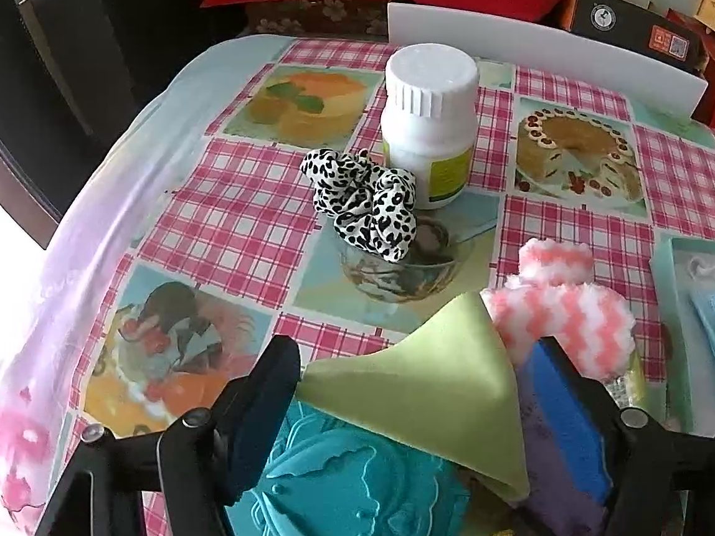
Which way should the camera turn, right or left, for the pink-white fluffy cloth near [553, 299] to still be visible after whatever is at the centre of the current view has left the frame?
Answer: right
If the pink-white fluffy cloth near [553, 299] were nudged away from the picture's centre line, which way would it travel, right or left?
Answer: right
